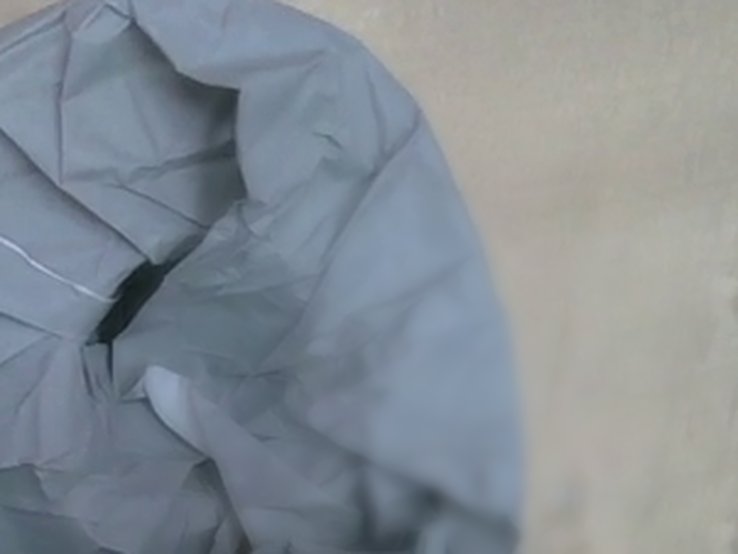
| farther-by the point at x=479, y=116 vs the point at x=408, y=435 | 143 mm |
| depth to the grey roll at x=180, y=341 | 155 mm |
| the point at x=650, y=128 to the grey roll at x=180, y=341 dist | 214 mm |
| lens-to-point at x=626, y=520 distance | 347 mm |
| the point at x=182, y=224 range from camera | 153 mm |
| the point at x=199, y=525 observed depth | 152 mm |
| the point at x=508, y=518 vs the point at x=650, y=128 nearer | The point at x=508, y=518 |
